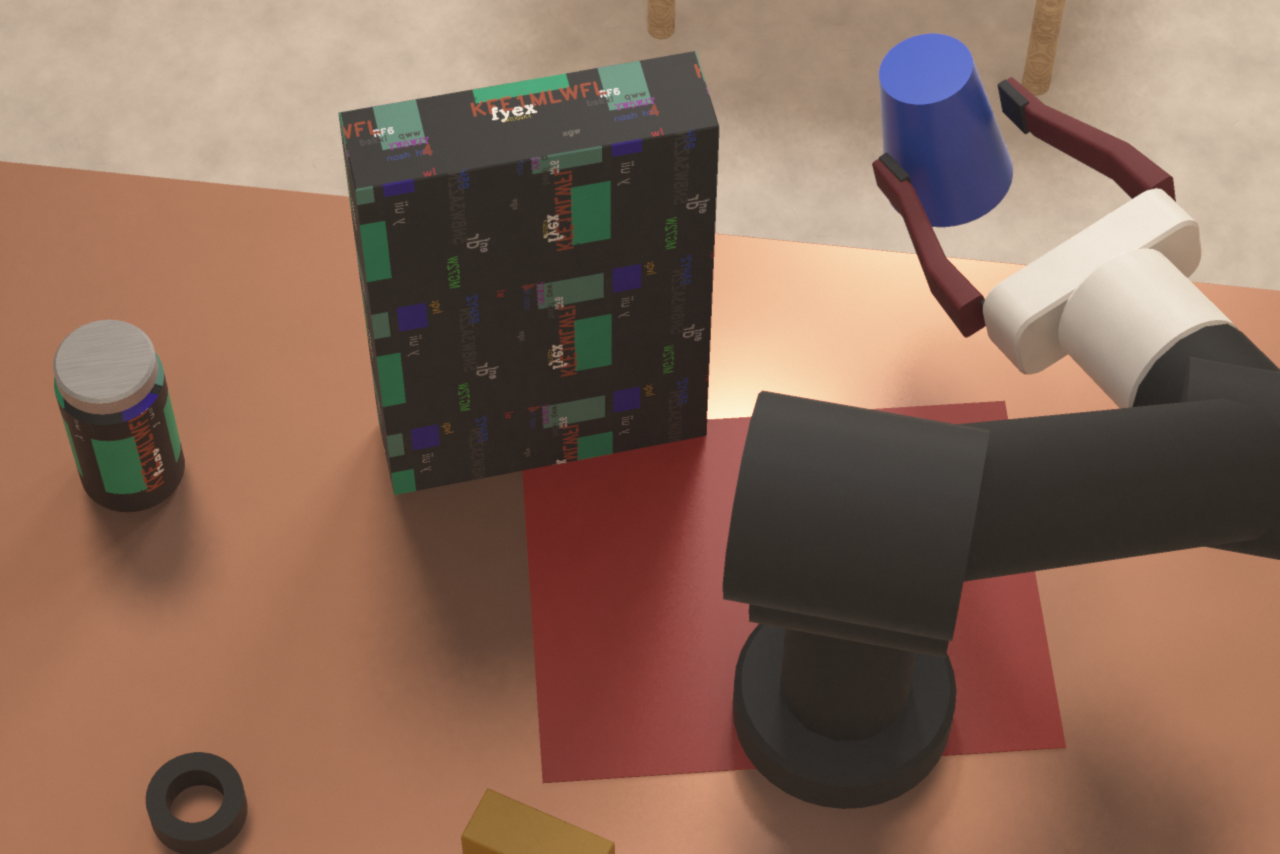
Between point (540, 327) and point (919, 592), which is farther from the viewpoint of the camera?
point (540, 327)

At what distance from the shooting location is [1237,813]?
1.61 meters

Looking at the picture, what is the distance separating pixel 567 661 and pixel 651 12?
1345mm

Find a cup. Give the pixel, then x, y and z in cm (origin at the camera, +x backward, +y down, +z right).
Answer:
(943, 129), at (-161.1, -16.6, 16.9)

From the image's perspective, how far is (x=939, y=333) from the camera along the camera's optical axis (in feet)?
5.87

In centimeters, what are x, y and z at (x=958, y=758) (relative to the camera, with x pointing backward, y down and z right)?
(-162.7, 18.7, 17.9)

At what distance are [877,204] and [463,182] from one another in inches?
53.22

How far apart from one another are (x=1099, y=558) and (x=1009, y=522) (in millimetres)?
88

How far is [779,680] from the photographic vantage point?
5.293ft

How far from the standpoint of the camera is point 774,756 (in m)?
1.59

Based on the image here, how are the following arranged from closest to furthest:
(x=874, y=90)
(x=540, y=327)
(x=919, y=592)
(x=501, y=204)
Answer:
(x=919, y=592), (x=501, y=204), (x=540, y=327), (x=874, y=90)

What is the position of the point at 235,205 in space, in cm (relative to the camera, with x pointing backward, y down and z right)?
(-184.1, -14.1, -25.7)

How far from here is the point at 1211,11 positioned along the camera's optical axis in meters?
2.94

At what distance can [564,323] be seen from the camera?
161.3 cm

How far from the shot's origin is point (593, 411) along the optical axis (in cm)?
169.4

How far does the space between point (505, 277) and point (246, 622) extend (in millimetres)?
271

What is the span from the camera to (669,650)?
1.66 metres

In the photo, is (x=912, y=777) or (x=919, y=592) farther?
(x=912, y=777)
